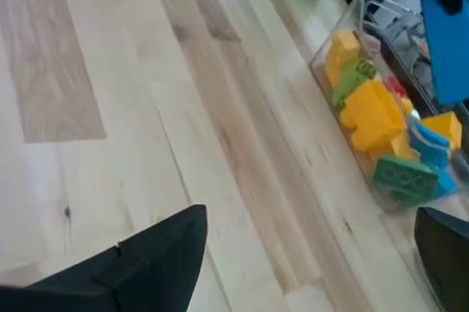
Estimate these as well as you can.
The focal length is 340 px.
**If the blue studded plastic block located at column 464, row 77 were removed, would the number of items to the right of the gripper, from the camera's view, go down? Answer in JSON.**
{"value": "yes"}

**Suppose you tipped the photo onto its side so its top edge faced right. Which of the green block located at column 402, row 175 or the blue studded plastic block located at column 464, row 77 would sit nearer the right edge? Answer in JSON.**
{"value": "the blue studded plastic block"}

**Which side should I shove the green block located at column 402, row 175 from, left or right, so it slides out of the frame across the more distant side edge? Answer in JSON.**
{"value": "right"}

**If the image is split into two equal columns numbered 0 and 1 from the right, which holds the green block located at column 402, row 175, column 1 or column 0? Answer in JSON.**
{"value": "column 0"}

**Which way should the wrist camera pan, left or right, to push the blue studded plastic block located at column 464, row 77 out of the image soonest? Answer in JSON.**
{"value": "left"}

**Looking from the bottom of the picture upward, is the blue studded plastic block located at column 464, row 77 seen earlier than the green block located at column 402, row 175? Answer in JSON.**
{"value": "no"}

